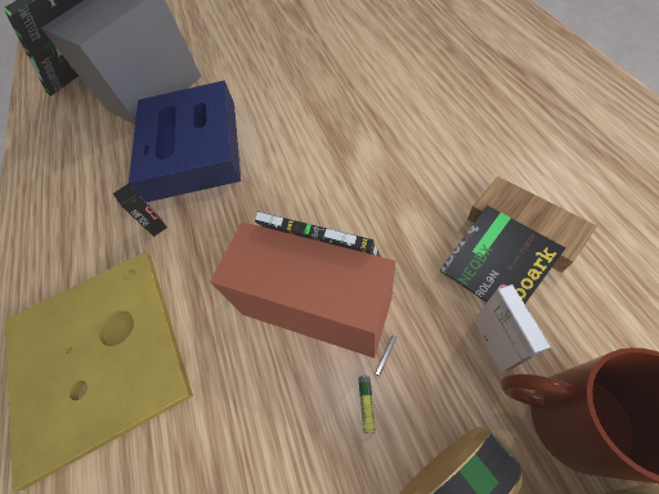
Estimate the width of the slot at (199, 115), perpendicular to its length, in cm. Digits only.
1.6

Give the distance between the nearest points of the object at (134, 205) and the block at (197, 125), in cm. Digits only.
2.7

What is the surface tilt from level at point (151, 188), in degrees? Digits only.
90

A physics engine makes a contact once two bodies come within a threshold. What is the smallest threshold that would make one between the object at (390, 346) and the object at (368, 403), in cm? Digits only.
0.6

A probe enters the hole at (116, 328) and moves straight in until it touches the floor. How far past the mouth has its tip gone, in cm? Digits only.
0.9

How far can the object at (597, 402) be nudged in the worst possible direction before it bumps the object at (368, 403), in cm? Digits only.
10.2

